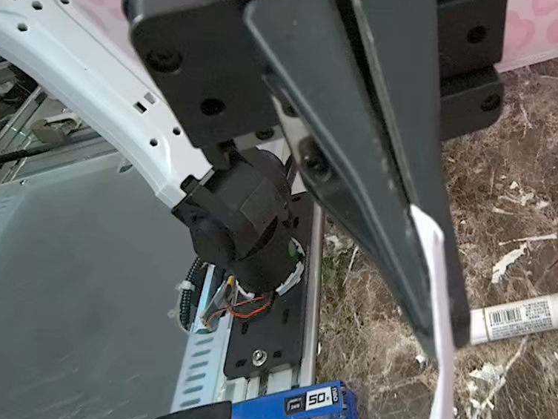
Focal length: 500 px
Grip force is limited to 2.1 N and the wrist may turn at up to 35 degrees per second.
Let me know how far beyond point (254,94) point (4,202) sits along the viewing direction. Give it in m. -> 0.718 m
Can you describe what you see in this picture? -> Black gripper fingers reach over a brown marbled surface with white scraps and a white tube with a barcode, beside a black mechanical joint on a rail, a grey panel and a blue object marked 50.
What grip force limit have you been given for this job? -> My grip force limit is 2.1 N.
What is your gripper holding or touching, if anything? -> A thin white strip
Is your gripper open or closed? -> Your question is about my gripper, and it looks closed, with its fingers together around something thin.
